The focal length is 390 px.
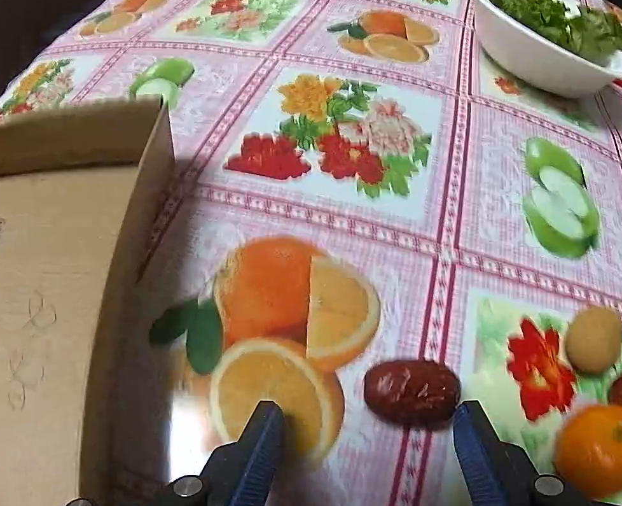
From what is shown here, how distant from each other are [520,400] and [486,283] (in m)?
0.050

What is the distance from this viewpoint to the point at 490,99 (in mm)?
221

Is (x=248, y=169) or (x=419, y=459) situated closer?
(x=419, y=459)

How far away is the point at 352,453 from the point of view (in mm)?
115

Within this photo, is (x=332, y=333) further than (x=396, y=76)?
No

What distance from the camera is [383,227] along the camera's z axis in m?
0.164

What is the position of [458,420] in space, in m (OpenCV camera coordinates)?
(0.043, 0.050, 0.103)

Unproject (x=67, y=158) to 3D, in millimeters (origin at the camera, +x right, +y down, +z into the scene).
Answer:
(-129, -54, 174)

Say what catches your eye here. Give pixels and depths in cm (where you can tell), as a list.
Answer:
- shallow cardboard box (6, 286)
- pink checked tablecloth (426, 248): 15.9 cm
- single date (411, 393): 11.1 cm

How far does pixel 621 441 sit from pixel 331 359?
105 mm

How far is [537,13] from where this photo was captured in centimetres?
21.3

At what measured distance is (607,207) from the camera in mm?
177

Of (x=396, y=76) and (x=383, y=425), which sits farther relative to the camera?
(x=396, y=76)

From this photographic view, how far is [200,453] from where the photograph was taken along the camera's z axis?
0.113 m

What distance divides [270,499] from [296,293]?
7.5 cm

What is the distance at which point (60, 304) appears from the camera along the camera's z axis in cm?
13.7

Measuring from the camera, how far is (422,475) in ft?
0.360

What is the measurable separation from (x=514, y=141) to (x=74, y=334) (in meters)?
0.239
